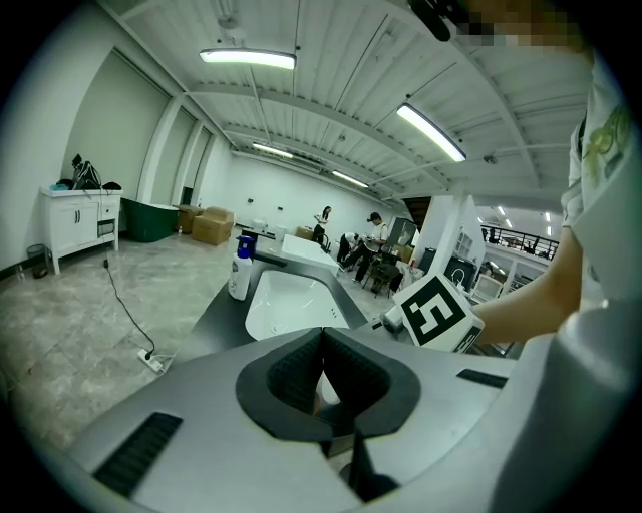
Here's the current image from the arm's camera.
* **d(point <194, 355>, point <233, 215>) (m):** 3.75
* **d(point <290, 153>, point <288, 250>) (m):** 3.81
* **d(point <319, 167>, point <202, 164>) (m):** 3.63
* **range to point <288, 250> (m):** 1.93
